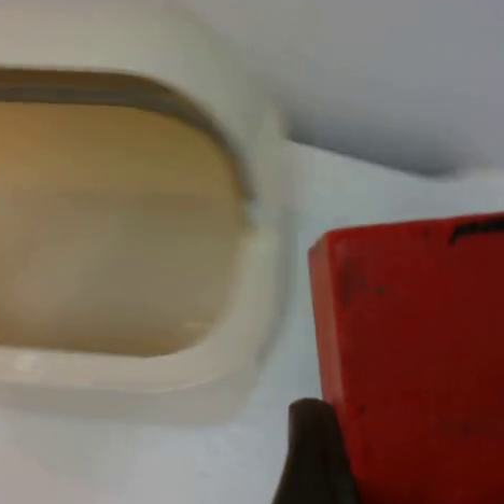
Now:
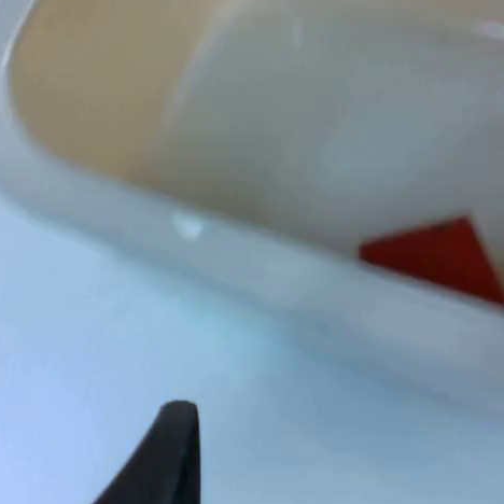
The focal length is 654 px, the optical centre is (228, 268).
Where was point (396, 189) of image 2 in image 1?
[89, 305]
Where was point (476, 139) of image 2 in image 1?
[133, 268]
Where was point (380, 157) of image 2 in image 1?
[78, 288]
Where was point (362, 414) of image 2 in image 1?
[75, 445]
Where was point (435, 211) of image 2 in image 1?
[112, 314]
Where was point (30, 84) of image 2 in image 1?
out of view
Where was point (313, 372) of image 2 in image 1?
[44, 427]
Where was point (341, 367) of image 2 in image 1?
[61, 420]
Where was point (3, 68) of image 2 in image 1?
out of view
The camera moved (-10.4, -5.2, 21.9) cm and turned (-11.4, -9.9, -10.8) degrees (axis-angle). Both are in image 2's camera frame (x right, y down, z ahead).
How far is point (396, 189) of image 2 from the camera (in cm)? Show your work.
In image 1: (89, 305)
Lens distortion: small
Without the rotation = (89, 305) rotated by (11.4, 9.9, 10.8) degrees = (211, 159)
Parallax in x = 211 − 396 = -185 px
Pixels from centre = 211 − 228 = -17 px
Depth = (focal length × move right − pixels from centre × move ahead) ÷ parallax = (654 × (-10.4) − (-17) × 21.9) ÷ (-185) = (-6801.6 − (-372.3)) ÷ (-185) = -6429.3 ÷ (-185) = 34.8 cm
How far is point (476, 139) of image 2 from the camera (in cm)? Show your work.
In image 1: (133, 268)
Lens distortion: small
Without the rotation = (133, 268) rotated by (11.4, 9.9, 10.8) degrees = (260, 130)
Parallax in x = 260 − 476 = -216 px
Pixels from centre = 260 − 228 = 32 px
Depth = (focal length × move right − pixels from centre × move ahead) ÷ parallax = (654 × (-10.4) − 32 × 21.9) ÷ (-216) = (-6801.6 − 700.8) ÷ (-216) = -7502.4 ÷ (-216) = 34.7 cm
